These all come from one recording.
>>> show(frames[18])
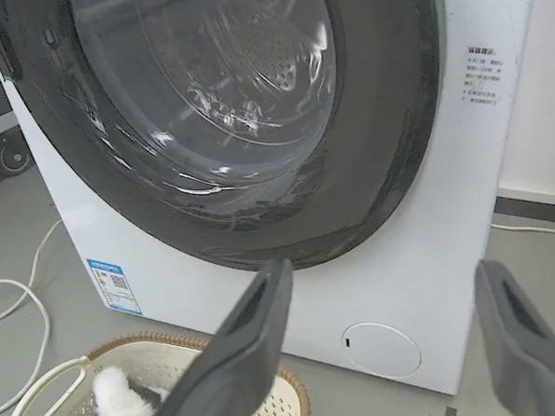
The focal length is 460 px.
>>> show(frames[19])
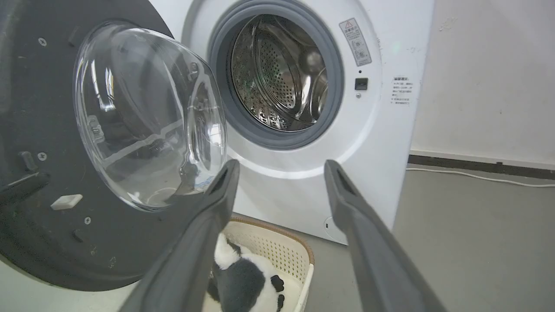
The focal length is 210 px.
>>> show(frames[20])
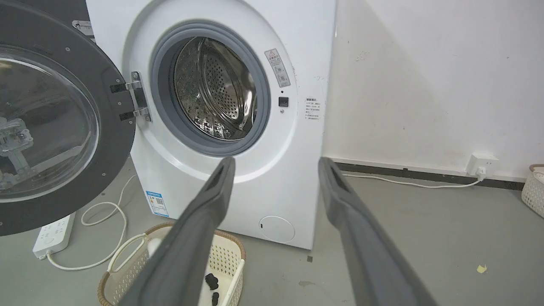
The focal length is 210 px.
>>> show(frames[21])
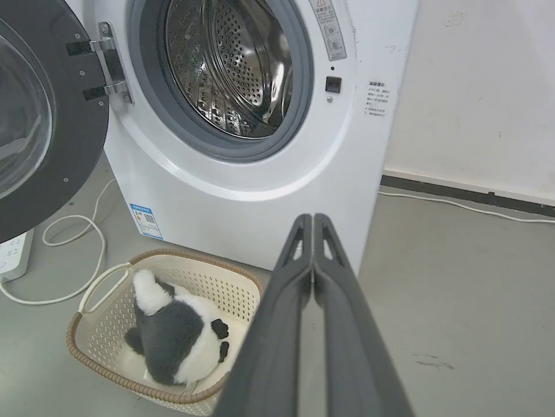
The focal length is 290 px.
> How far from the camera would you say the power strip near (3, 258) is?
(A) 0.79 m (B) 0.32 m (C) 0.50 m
A
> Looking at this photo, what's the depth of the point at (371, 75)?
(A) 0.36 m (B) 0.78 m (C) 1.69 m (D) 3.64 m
A
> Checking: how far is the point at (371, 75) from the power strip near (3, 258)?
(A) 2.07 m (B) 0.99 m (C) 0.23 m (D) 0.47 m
B
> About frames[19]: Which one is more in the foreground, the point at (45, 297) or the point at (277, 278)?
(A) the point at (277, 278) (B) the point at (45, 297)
A
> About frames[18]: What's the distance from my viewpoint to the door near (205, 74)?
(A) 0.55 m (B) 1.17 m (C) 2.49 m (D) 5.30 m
A
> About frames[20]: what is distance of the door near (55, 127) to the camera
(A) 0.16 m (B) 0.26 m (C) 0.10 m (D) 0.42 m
D
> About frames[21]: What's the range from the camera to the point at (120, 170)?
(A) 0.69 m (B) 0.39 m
A
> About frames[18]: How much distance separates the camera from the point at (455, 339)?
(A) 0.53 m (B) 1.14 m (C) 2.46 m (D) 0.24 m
A
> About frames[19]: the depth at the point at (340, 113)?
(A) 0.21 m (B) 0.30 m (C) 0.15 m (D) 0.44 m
D
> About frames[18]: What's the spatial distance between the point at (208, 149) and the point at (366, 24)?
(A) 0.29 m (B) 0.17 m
A
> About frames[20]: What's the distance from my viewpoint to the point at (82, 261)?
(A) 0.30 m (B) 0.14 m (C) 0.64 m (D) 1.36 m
C
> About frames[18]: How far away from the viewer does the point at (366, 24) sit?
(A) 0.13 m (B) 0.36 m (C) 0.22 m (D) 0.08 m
B
